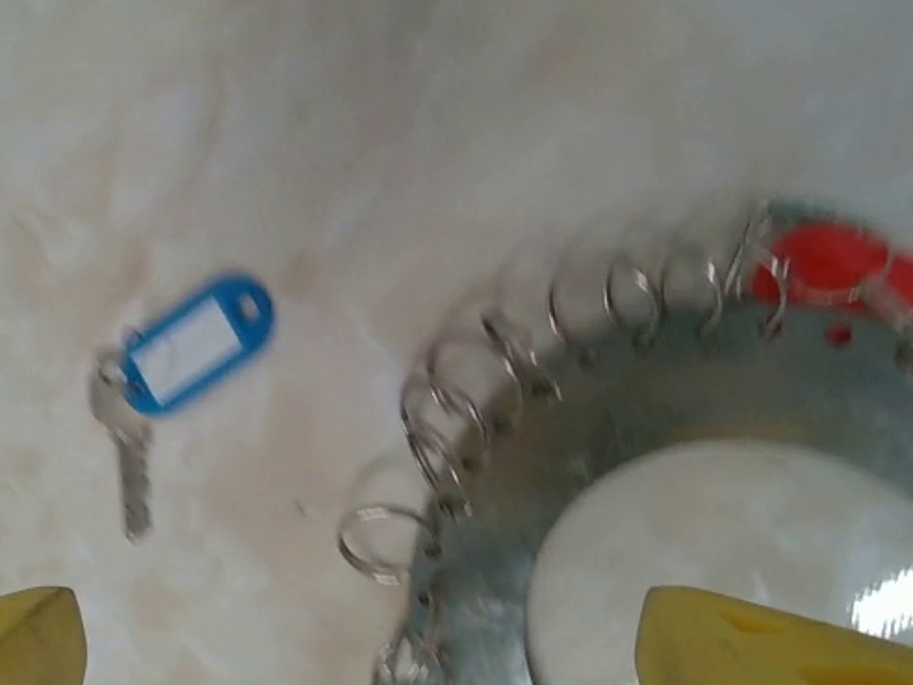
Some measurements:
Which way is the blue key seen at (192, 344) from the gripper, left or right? Left.
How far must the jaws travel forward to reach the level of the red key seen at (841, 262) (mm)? 61 mm.
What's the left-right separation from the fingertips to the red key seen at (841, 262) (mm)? Right 91 mm.
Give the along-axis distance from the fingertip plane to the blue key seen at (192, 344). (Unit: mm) 104 mm.
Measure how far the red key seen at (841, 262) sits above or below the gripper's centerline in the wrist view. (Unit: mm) Up 27 mm.
